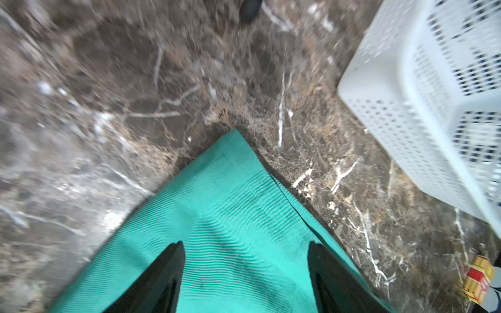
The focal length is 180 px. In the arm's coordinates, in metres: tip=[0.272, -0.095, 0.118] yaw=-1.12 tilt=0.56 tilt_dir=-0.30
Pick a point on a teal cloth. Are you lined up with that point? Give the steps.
Teal cloth: pixel (225, 208)
Where the gripper would land: (211, 198)
Error right in the picture ≈ 0.014 m
Error up in the picture ≈ -0.011 m
Picture right, in the arm's axes = (cos(yaw), sin(yaw)) = (cos(-1.12), sin(-1.12)) = (0.436, -0.900)
Picture up, in the arm's axes = (-sin(yaw), cos(yaw)) = (0.900, 0.436)
Move = error right * picture right + error up * picture up = 0.014 * (0.436, -0.900) + (-0.011) * (0.900, 0.436) = (-0.004, -0.017) m
Target = tip + move = (0.272, -0.095) + (-0.004, -0.017) = (0.268, -0.112) m
Distance to move = sqrt((-0.004)^2 + (-0.017)^2) = 0.017 m
Lined up (within 0.02 m)? 0.017 < 0.02, so yes
